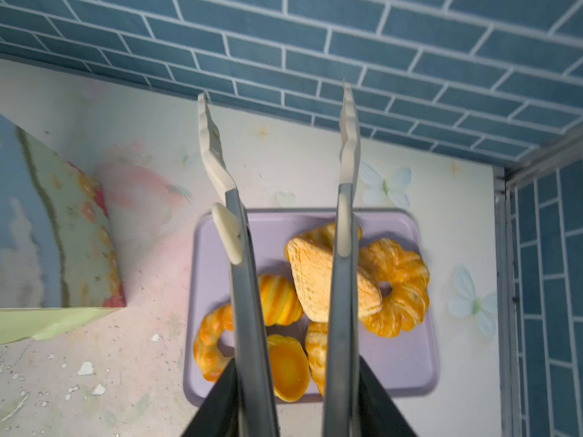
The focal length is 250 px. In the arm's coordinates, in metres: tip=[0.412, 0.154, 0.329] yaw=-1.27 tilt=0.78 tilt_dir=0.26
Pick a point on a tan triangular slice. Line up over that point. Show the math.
Tan triangular slice: pixel (310, 258)
Spot straight below the gripper: (280, 327)
Offset right in the picture ≈ 0.039 m
Offset up in the picture ≈ 0.087 m
Picture right, in the arm's axes = (cos(yaw), sin(yaw)) = (cos(-1.27), sin(-1.27)) = (0.296, -0.955)
Picture up, in the arm's axes = (-sin(yaw), cos(yaw)) = (0.955, 0.296)
Move = offset right × picture right + offset up × picture up = 0.039 × (0.296, -0.955) + 0.087 × (0.955, 0.296) = (0.095, -0.011) m
New position = tip + move = (0.412, 0.154) + (0.095, -0.011) = (0.507, 0.143) m
Length of the move = √(0.095² + (-0.011)²) = 0.096 m
Already lined up (within 0.02 m)? 0.096 ≥ 0.02, so no
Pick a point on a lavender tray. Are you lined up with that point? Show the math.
Lavender tray: pixel (403, 361)
Spot straight below the gripper: (280, 327)
Offset right in the picture ≈ 0.191 m
Offset up in the picture ≈ -0.048 m
Picture right, in the arm's axes = (cos(yaw), sin(yaw)) = (cos(-1.27), sin(-1.27)) = (0.296, -0.955)
Picture up, in the arm's axes = (-sin(yaw), cos(yaw)) = (0.955, 0.296)
Move = offset right × picture right + offset up × picture up = 0.191 × (0.296, -0.955) + (-0.048) × (0.955, 0.296) = (0.011, -0.197) m
New position = tip + move = (0.412, 0.154) + (0.011, -0.197) = (0.423, -0.043) m
Length of the move = √(0.011² + (-0.197)²) = 0.197 m
Lined up (within 0.02 m)? 0.197 ≥ 0.02, so no
